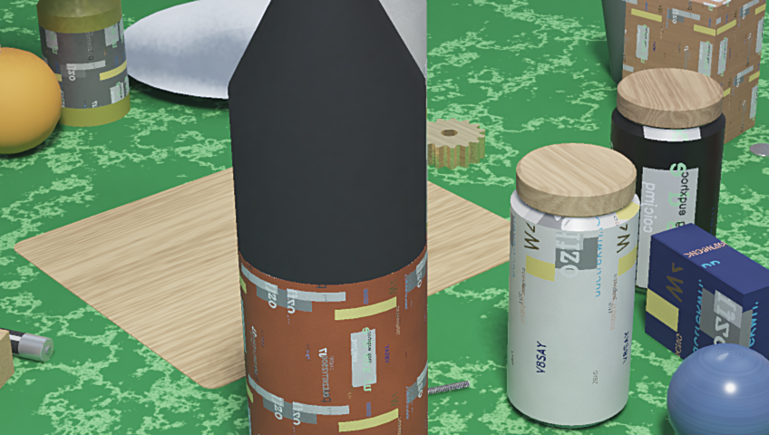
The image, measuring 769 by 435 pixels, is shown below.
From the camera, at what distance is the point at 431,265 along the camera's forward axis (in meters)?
1.07

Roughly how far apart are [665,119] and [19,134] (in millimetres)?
481

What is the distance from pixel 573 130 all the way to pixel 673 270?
319 millimetres

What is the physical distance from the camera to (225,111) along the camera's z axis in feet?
4.27

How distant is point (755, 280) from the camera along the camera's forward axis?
3.006ft

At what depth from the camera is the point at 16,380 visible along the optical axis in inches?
37.89

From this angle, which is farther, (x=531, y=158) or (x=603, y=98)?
(x=603, y=98)

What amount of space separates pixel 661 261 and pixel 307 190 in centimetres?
31.2

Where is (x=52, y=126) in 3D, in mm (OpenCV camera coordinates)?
(-243, -67, 1225)

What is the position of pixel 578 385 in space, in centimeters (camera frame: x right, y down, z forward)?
(10.3, 8.9, 89.1)

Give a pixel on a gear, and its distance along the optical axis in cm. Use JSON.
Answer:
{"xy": [454, 143], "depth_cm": 120.0}

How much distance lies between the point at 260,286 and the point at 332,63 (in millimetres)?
113

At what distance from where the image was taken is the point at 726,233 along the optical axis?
1.11 meters

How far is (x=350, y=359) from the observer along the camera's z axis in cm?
75.8

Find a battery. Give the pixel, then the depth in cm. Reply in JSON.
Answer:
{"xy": [30, 345], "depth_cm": 97.3}

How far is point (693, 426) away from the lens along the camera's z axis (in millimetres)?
854

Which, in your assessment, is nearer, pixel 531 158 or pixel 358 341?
pixel 358 341

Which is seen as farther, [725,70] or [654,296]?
[725,70]

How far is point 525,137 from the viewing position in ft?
4.10
